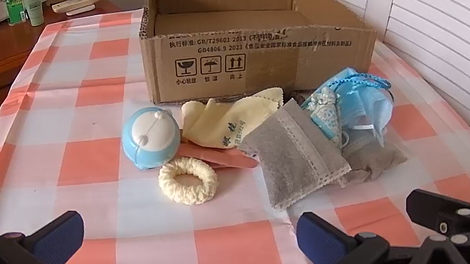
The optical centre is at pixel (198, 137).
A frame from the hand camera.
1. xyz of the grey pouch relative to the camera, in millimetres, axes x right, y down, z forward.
(80, 16, 242)
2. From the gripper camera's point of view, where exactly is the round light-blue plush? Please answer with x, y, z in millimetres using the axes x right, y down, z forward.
(-28, 0, 239)
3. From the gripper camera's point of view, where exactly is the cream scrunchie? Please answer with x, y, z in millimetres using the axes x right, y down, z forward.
(-1, 35, 264)
